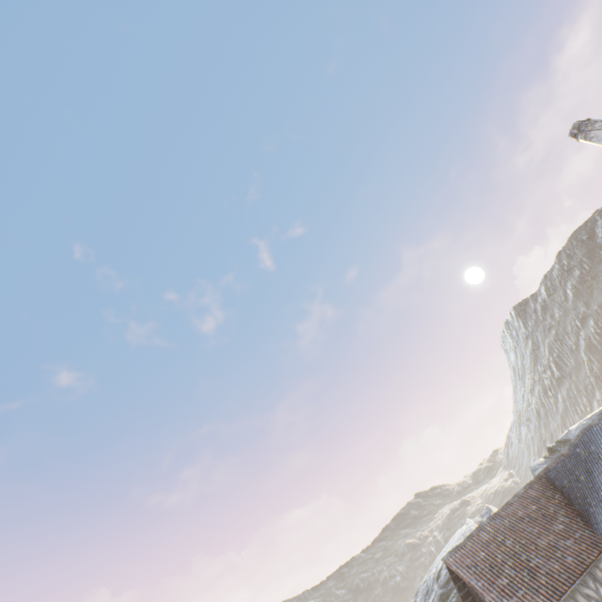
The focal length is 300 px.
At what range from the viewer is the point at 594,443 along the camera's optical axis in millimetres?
13695

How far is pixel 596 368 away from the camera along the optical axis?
246ft

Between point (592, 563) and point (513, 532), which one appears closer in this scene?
point (592, 563)

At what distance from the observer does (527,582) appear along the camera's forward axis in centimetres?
1264

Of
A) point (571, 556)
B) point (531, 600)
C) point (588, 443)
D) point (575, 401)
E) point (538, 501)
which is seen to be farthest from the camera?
point (575, 401)

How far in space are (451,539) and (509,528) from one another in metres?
22.5

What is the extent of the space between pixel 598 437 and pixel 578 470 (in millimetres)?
2458

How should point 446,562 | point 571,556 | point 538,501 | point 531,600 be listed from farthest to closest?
point 538,501 → point 446,562 → point 571,556 → point 531,600

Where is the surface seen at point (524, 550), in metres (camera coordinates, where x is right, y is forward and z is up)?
(10.35, 13.95, -11.57)

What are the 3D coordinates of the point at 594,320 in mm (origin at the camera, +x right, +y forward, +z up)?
(77327, 79438, -5089)

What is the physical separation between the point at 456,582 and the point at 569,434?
2277 cm

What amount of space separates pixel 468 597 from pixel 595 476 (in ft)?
28.5

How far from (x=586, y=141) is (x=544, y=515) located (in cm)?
1723

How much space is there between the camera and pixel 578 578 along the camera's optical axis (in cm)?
1211

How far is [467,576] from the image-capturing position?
13883 mm

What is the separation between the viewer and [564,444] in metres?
29.1

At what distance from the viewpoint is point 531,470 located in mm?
30469

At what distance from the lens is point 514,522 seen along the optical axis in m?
15.4

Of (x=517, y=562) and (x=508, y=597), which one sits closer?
(x=508, y=597)

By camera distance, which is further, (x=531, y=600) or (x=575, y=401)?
(x=575, y=401)

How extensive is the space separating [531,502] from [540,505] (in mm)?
368

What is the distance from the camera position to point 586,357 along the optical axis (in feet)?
258

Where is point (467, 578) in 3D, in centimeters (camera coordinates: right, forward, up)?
(765, 1379, -1273)
